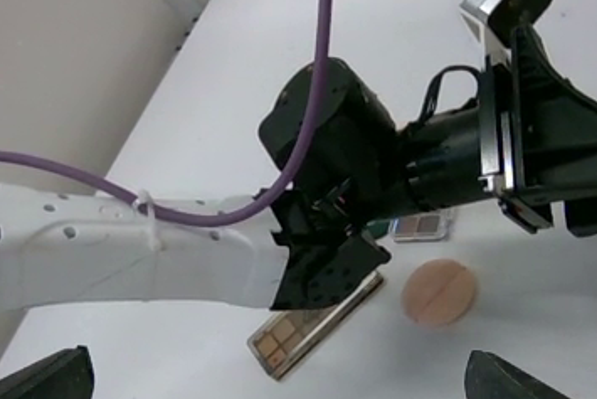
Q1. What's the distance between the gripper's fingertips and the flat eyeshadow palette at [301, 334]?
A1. 16.8 in

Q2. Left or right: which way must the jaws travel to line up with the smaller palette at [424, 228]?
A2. right

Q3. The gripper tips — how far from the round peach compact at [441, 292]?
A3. 15.2 in

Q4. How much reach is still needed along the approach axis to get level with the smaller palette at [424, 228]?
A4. 12.4 in

